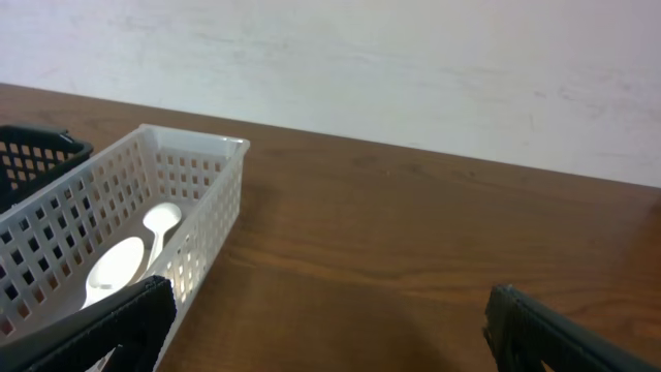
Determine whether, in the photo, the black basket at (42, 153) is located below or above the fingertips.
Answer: Above
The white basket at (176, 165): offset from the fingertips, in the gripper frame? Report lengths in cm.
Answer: Left: 17.0 centimetres, then down: 6.4 centimetres, then forward: 27.3 centimetres
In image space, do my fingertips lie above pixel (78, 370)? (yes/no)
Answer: Yes
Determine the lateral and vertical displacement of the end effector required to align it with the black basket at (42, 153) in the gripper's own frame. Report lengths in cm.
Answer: Left: 28.1 centimetres, then down: 3.6 centimetres
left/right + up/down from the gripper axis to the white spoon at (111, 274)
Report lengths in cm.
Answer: Left: 18.5 centimetres, then down: 11.5 centimetres
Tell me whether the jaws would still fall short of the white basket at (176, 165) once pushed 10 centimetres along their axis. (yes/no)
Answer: Yes
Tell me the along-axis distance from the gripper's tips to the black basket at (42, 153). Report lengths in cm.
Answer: Approximately 23.5 centimetres
